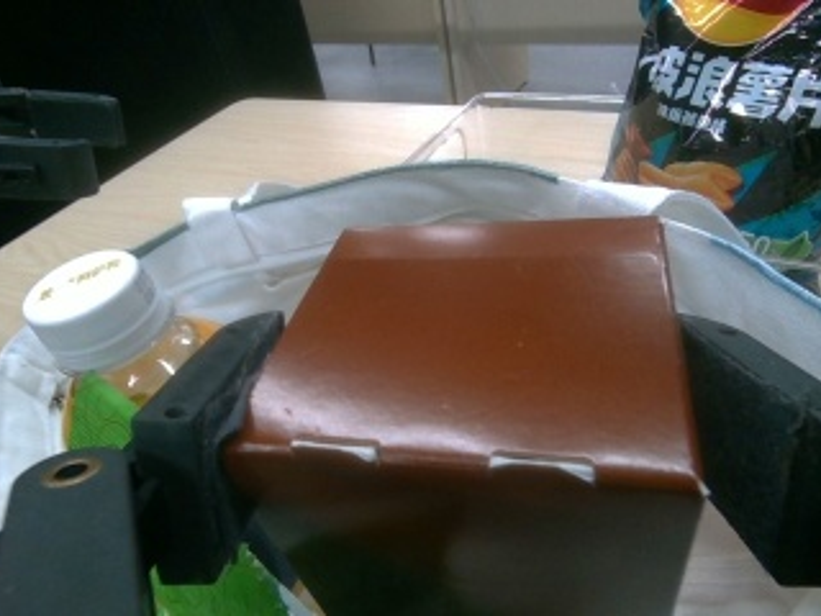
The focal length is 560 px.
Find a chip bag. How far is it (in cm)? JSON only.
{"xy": [778, 83], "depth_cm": 24.5}
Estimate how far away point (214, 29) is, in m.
1.435
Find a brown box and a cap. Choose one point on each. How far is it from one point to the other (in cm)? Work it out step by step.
Brown box: at (460, 455), depth ≈ 6.5 cm
Cap: at (98, 309), depth ≈ 13.4 cm
Gap in the image plane ≈ 8.4 cm
Depth gap = 13.4 − 6.5 = 6.9 cm
Straight-line distance = √(gap in the image plane² + depth gap²) = √(8.4² + 6.9²) = 10.9 cm
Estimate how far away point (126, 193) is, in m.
0.578
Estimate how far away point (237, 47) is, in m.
1.486
